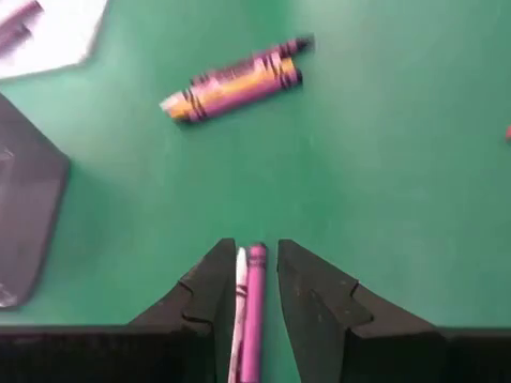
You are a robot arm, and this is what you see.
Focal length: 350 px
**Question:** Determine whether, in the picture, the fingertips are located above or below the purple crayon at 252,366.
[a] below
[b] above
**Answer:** b

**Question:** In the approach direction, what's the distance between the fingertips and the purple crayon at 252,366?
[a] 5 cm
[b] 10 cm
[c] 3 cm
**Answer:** c

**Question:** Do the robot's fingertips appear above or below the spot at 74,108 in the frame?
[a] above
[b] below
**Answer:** b

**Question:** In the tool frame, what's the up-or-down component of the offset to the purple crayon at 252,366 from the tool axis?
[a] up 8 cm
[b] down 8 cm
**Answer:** b

